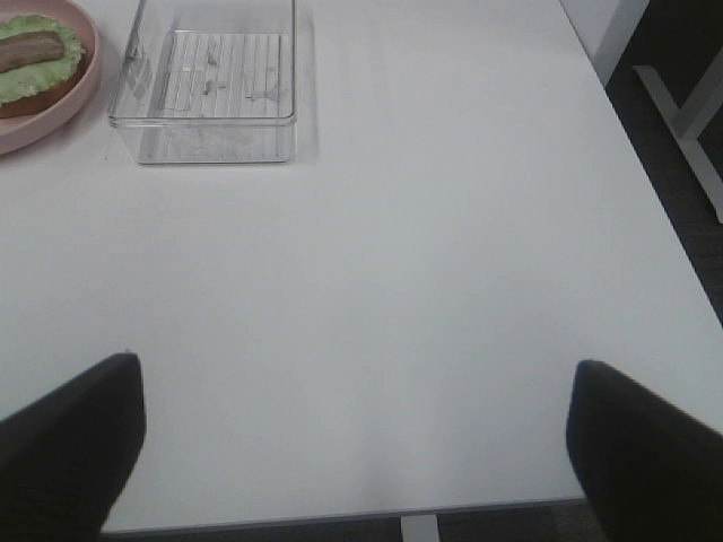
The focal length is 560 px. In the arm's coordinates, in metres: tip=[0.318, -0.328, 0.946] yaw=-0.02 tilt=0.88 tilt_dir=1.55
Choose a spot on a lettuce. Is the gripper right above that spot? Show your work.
Lettuce: pixel (31, 79)
Where the gripper would land: (350, 504)
Error right in the image: about -0.250 m
Error up in the image: about 0.306 m
Image right, in the arm's axes = (cos(yaw), sin(yaw)) = (cos(-0.02), sin(-0.02)) = (1.000, -0.020)
Image up, in the arm's axes = (-sin(yaw), cos(yaw)) = (0.020, 1.000)
Move = error right * image right + error up * image up = -0.250 * (1.000, -0.020) + 0.306 * (0.020, 1.000) = (-0.244, 0.311) m
New position = tip + move = (0.318, -0.328) + (-0.244, 0.311) = (0.074, -0.017) m
Length of the move = sqrt((-0.244)^2 + 0.311^2) = 0.395 m
Lined up (within 0.02 m)? 0.395 >= 0.02, so no
